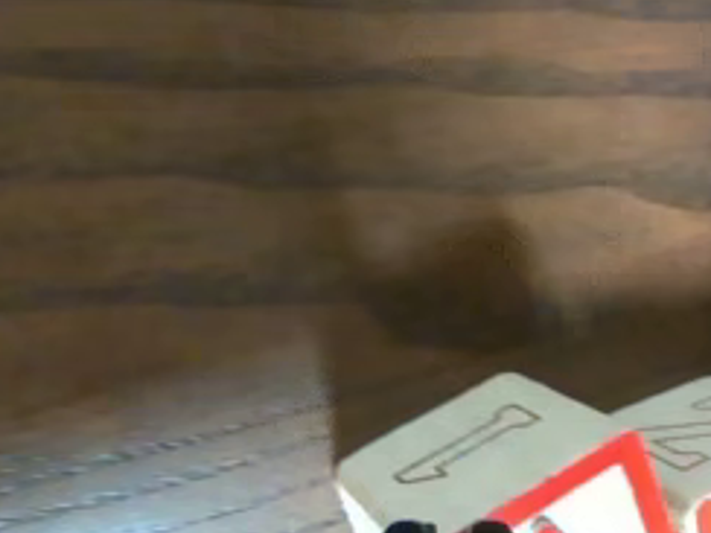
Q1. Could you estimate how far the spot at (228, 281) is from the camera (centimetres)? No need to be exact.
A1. 12

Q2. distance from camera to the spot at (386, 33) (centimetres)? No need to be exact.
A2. 12

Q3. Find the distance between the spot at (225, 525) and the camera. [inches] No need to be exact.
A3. 5

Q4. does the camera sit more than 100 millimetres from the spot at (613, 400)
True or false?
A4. True.

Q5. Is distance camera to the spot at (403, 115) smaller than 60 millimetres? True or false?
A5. False.

